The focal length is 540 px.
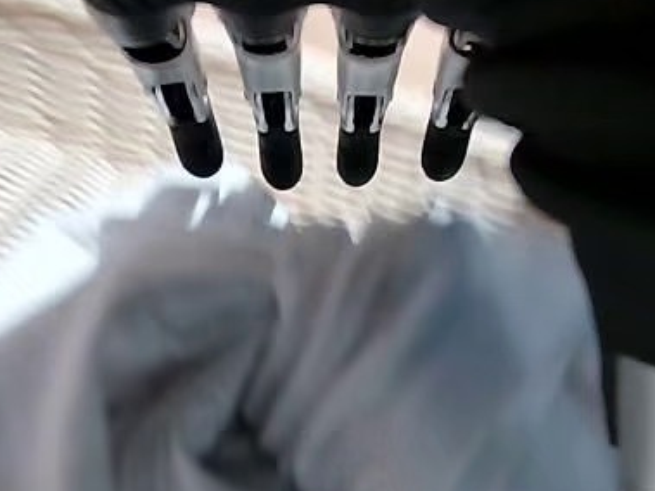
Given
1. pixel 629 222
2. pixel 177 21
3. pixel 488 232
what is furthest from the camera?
pixel 488 232

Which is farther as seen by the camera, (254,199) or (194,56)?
(254,199)

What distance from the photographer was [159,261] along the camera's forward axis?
0.151 m

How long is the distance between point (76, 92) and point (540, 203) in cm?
24.4

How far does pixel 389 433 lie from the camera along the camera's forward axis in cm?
13.2

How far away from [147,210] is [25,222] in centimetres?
5.2

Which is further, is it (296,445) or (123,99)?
(123,99)

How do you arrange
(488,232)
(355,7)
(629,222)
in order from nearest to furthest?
1. (629,222)
2. (355,7)
3. (488,232)

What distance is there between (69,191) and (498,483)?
0.211m

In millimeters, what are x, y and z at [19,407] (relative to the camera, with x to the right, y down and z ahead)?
(-70, 37, 115)

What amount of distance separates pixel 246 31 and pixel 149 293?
2.77 inches

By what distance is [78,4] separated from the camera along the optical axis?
0.768 ft

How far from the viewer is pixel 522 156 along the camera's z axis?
0.066m

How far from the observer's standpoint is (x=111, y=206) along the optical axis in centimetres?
23.9

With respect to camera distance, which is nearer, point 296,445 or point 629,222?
point 629,222

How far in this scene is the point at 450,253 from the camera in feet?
0.592

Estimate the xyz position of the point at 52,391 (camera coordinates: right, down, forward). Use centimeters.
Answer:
(-6.4, 3.4, 11.9)

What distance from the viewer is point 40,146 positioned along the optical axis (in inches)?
10.19

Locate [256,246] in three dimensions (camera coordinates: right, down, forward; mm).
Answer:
(-24, 0, 182)

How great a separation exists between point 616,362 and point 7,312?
0.193 metres

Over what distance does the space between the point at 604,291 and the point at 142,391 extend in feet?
0.365

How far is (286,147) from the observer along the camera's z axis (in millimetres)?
157

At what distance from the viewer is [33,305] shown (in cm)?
18.3
